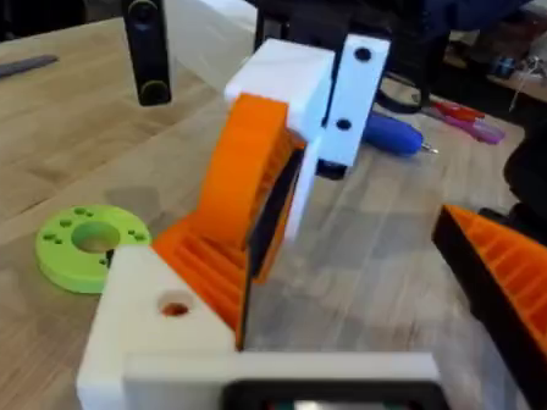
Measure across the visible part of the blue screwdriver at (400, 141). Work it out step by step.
True span: about 4.4 cm
Opposite edges: (396, 154), (407, 123)
Span in the image = sqrt((407 - 396)^2 + (154 - 123)^2) = 33 px
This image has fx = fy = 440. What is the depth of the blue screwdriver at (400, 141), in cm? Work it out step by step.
Distance = focal length * true span / span in the image = 440 * 4.4 / 33 = 58.7 cm
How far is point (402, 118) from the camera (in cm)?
75.3
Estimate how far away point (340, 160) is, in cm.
24.0
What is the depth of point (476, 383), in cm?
34.4
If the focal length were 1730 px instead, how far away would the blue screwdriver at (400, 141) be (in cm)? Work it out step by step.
Distance = focal length * true span / span in the image = 1730 * 4.4 / 33 = 230.7 cm
